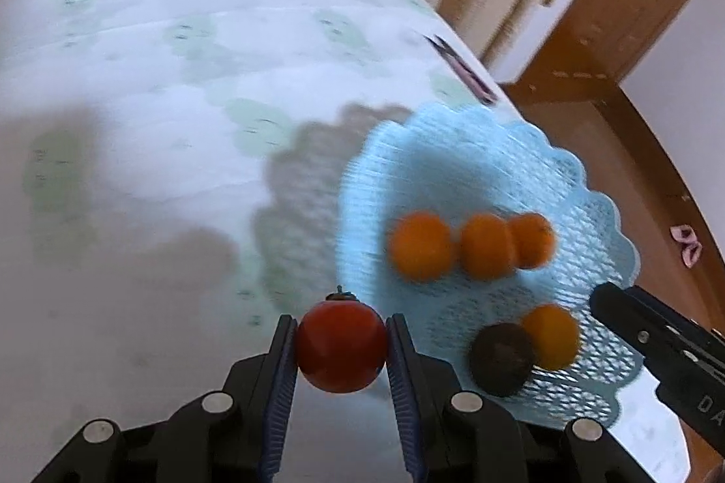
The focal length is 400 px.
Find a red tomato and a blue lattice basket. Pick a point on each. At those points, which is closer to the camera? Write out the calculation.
Red tomato: at (341, 347), depth: about 11.0 cm
Blue lattice basket: at (483, 160), depth: about 26.2 cm
Compare the depths: 11.0 < 26.2
Closer to the camera: red tomato
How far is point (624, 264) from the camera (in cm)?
22.7
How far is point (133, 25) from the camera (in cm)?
28.4
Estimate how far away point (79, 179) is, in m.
0.211
